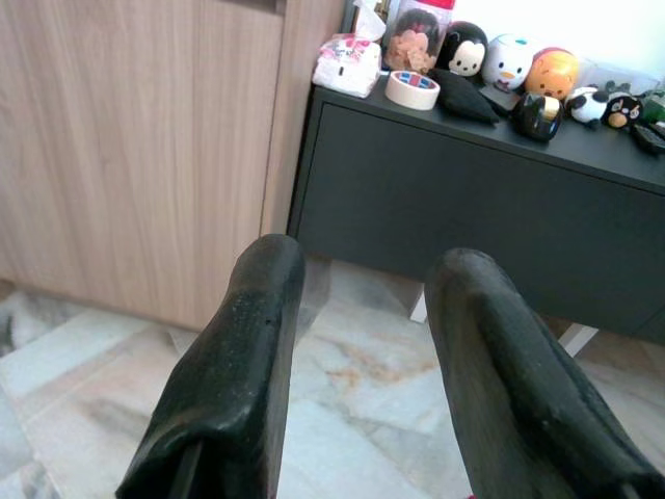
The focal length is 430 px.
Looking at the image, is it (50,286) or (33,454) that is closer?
(33,454)

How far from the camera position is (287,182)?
69.4 cm

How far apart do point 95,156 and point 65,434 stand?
47.8cm

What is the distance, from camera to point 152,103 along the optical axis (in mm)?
542

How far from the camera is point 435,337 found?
0.333 feet

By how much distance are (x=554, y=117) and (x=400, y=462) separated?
68.6 centimetres

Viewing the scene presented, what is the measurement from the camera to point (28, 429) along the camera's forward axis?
704 millimetres

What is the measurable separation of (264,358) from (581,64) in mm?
1149

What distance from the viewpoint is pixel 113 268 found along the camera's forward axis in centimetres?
75.1

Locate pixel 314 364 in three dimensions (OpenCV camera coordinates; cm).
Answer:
(-3.9, 25.9, 92.5)

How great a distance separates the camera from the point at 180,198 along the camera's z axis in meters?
0.631

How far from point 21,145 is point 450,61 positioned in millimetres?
796

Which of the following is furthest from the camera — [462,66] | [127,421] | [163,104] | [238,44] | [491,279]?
[462,66]

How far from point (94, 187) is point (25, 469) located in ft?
1.514

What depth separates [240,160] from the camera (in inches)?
22.67

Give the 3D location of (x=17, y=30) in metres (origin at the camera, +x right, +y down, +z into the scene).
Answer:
(-0.382, -0.263, 0.507)

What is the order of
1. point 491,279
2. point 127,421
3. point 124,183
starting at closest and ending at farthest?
point 491,279, point 124,183, point 127,421

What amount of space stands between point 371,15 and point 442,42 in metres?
0.225

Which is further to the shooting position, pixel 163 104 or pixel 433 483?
pixel 433 483

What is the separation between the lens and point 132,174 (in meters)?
0.616

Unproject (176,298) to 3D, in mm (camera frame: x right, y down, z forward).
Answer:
(-291, 96, 780)

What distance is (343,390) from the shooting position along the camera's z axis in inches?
35.11

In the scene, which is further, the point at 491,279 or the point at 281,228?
the point at 281,228
